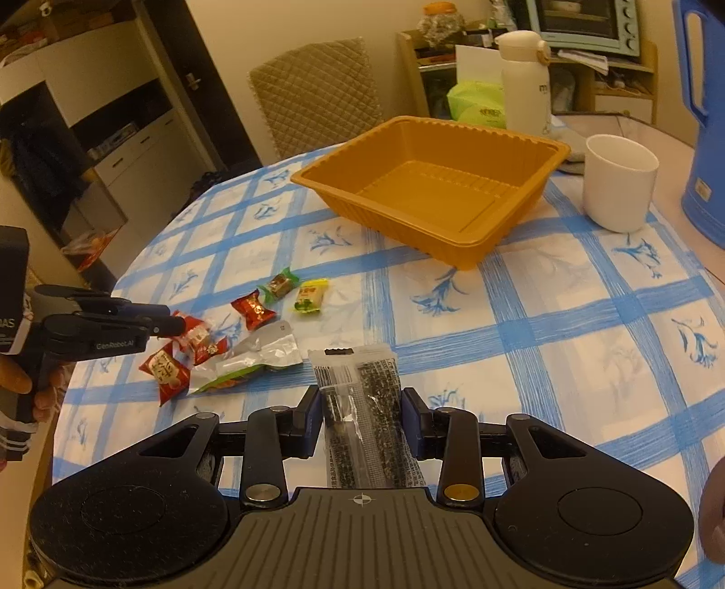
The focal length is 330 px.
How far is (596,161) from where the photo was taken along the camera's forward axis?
0.24 m

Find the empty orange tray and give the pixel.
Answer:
(430,245)

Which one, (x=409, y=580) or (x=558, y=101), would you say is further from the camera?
(x=558, y=101)

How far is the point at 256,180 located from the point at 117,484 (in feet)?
2.11

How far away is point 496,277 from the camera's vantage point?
0.29m

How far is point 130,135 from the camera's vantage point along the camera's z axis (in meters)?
2.03

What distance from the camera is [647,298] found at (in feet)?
0.73

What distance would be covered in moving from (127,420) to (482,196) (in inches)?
19.24

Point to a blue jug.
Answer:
(706, 135)

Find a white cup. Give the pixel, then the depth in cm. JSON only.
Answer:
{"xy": [619, 185], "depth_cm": 23.3}

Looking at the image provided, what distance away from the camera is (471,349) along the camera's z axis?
0.25 m

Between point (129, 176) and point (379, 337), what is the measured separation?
2.55m

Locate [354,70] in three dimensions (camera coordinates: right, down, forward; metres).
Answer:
(-0.026, -0.830, 0.942)

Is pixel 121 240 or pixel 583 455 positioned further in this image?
pixel 121 240

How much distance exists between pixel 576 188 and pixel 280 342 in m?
0.38

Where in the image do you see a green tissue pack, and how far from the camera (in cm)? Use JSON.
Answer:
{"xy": [476, 106], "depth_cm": 44.5}

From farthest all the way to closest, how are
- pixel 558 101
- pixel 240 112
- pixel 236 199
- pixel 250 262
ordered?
pixel 240 112
pixel 558 101
pixel 236 199
pixel 250 262

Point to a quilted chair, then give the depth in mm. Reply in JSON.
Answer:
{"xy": [317, 90], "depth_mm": 996}

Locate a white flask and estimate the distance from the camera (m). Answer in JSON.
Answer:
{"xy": [524, 86], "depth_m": 0.325}

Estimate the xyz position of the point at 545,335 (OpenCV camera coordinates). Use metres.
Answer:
(0.143, 0.018, 0.237)

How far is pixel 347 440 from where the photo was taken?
4.97 inches

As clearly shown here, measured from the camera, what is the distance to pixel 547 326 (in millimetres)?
241

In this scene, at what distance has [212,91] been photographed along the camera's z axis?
2.41m
